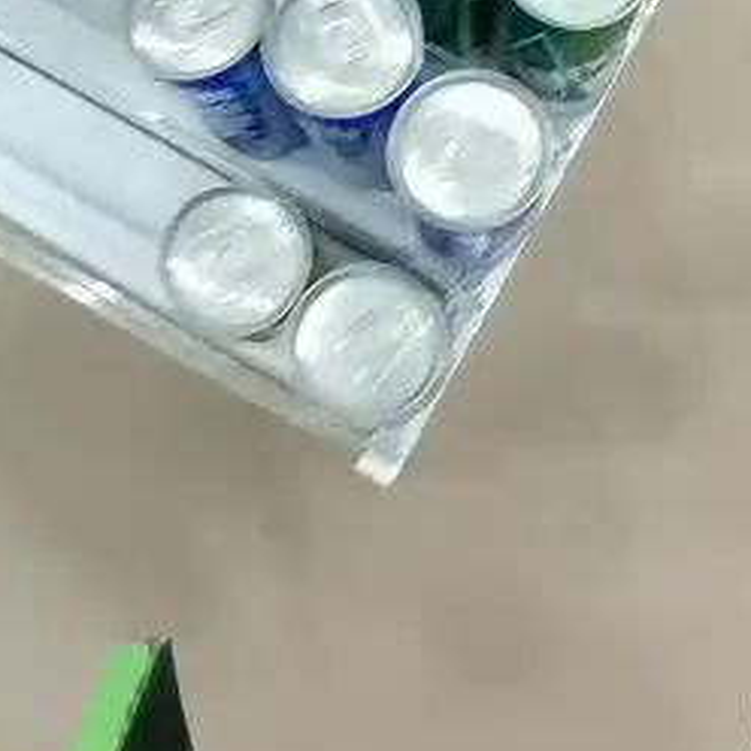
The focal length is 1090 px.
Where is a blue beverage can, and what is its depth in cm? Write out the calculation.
Pixel: (343, 34)
Endpoints: (265, 45), (409, 91)
Size in the image = sqrt((409 - 265)^2 + (91 - 45)^2) = 151 px
Actual size: about 5.1 cm
Distance = focal length * actual size / size in the image = 1090 * 5.1 / 151 = 36.8 cm
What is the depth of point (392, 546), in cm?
47.6
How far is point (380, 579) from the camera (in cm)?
47.5
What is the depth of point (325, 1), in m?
0.346
